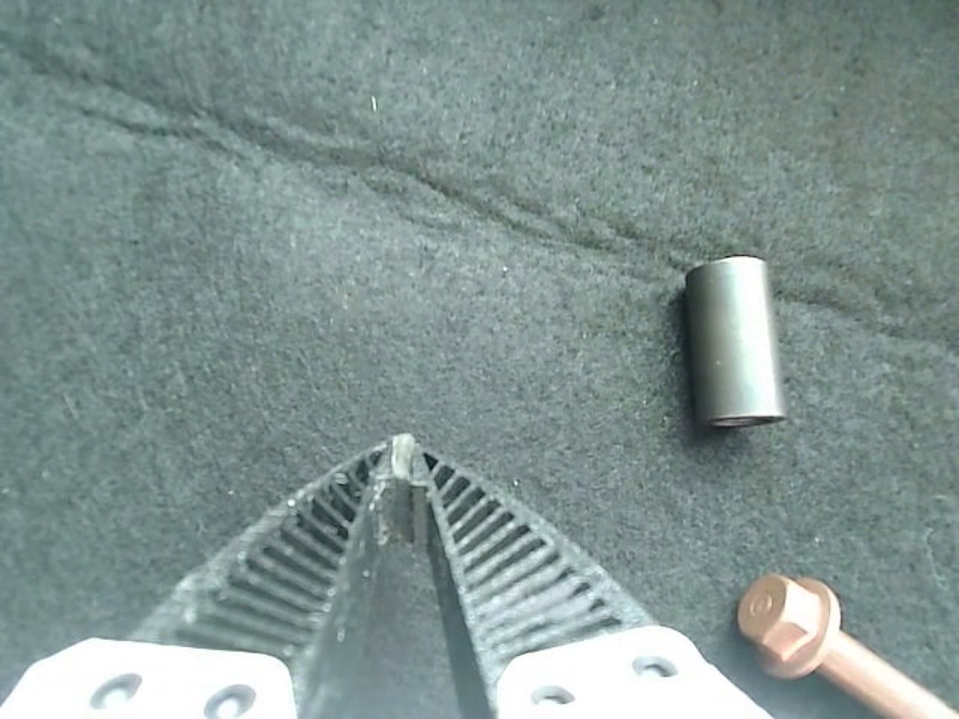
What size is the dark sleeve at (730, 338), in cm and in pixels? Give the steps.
Actual size ≈ 3.3 cm
Edges: (720, 259), (741, 425)
Size in the image = √((741 - 720)² + (425 - 259)²) = 167 px
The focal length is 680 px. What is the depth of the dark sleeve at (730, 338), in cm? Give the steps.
Depth = focal length × actual size / size in the image = 680 × 3.3 / 167 = 13.4 cm
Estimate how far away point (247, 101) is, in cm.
14.1
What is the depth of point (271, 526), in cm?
9.6
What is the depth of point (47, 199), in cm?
13.2
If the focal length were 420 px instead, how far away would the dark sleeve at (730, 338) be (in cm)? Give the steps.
Depth = focal length × actual size / size in the image = 420 × 3.3 / 167 = 8.3 cm
